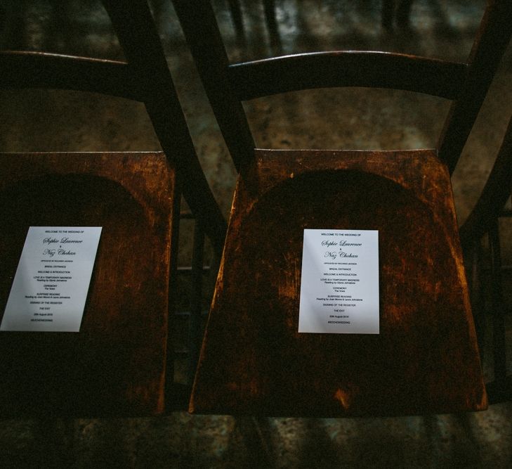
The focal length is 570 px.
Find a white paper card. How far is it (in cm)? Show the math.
Position in the image: (339, 282)
Edges: (337, 333), (342, 230)
Size in pixels = √((342 - 337)² + (333 - 230)²) = 103 px
Real size ≈ 14.1 cm
Distance from the camera = focal length · real size / size in pixels = 570 · 14.1 / 103 = 78.0 cm
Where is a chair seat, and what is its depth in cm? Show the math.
Position in the image: (407, 293)
Edges: (272, 413), (421, 152)
Size in pixels = √((421 - 272)² + (413 - 152)²) = 301 px
Real size ≈ 40.3 cm
Distance from the camera = focal length · real size / size in pixels = 570 · 40.3 / 301 = 76.3 cm
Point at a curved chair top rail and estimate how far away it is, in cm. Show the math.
Position in the image: (346, 74)
Edges: (230, 74), (466, 69)
Size in pixels = √((466 - 230)² + (74 - 69)²) = 236 px
Real size ≈ 31.7 cm
Distance from the camera = focal length · real size / size in pixels = 570 · 31.7 / 236 = 76.6 cm
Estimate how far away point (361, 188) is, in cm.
86.8
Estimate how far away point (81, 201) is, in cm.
87.0
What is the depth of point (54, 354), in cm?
75.6
